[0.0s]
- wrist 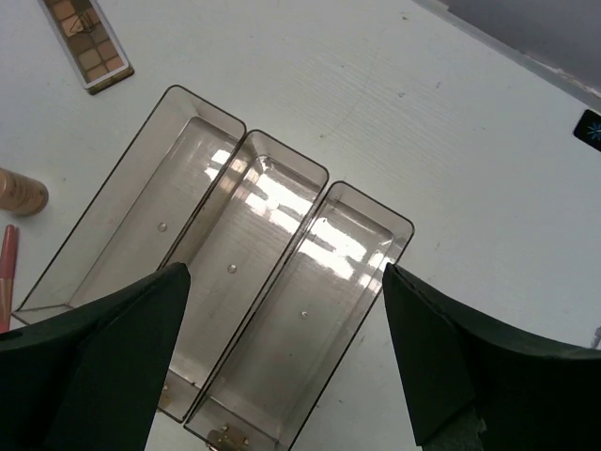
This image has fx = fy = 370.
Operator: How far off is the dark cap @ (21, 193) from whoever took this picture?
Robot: 32.4 cm
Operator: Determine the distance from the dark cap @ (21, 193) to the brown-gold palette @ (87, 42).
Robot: 17.0 cm
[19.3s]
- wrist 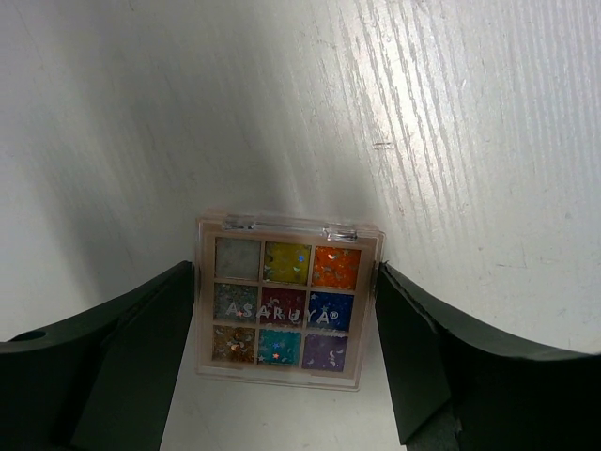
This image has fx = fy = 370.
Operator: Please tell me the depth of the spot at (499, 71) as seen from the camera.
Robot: 12.6 cm
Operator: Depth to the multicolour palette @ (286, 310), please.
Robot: 14.6 cm
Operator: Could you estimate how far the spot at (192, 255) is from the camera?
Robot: 14.9 cm
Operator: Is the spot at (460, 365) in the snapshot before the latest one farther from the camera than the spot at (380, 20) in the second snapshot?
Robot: Nope
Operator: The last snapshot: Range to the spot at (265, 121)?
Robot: 13.3 cm
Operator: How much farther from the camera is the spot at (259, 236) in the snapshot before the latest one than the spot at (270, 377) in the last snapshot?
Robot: 20.0 cm
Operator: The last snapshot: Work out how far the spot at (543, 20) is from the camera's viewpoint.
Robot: 12.2 cm
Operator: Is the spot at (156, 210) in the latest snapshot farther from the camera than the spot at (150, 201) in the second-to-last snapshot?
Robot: Nope
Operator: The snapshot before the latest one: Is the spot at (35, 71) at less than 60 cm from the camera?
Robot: Yep
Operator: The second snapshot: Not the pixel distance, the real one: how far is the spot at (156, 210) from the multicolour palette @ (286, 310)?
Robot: 6.5 cm
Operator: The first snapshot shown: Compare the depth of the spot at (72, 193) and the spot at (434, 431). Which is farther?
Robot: The spot at (72, 193)
